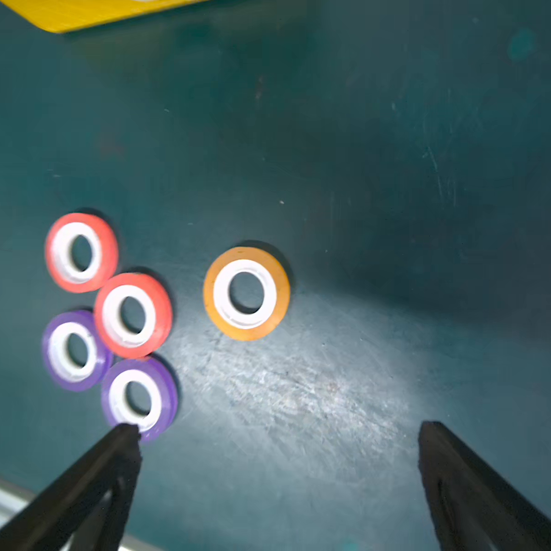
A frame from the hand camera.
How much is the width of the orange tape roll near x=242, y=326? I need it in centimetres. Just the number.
5

